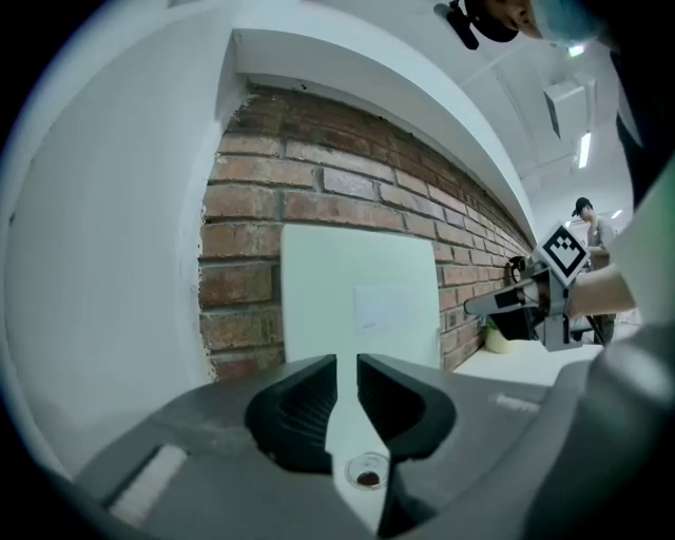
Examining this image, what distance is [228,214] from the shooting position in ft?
0.604

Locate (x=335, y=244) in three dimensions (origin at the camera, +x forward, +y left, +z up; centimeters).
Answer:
(17.3, 0.6, 3.3)

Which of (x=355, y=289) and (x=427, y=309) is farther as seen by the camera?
(x=427, y=309)

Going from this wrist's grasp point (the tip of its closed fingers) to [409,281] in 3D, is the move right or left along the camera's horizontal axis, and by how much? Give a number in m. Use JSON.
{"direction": "right", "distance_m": 0.088}

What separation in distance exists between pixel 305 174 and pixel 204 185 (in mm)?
157

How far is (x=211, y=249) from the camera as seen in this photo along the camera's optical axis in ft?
0.566

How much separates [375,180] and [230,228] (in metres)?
0.279

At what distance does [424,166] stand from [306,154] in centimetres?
35.4

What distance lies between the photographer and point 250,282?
190 millimetres

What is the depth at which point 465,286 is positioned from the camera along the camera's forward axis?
1.316ft

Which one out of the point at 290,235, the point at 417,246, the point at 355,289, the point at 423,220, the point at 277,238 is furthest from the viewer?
the point at 423,220

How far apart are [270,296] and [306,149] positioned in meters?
0.261

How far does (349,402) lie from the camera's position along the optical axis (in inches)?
6.21

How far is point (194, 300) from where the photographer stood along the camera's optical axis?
15.7 cm

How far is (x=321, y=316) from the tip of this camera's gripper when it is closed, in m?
0.057

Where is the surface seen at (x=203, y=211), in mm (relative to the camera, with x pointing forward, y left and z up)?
(170, 189, 86)

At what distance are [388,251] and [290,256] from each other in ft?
0.406

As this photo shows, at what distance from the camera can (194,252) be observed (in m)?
0.162

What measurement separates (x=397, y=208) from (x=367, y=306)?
23.6 centimetres

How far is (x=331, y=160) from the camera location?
0.259 meters

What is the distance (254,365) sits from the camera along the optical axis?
17.9 cm

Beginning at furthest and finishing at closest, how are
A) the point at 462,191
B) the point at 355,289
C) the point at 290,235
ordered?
the point at 462,191 → the point at 355,289 → the point at 290,235

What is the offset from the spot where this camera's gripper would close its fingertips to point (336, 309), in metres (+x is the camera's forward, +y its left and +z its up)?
(0.056, 0.013, 0.016)

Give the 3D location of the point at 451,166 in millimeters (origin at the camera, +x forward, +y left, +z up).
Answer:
(472, -426, 419)

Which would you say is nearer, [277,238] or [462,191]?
[277,238]

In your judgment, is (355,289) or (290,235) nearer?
(290,235)

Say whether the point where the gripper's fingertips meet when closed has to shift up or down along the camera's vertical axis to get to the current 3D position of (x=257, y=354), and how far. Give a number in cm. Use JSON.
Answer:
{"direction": "down", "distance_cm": 5.3}
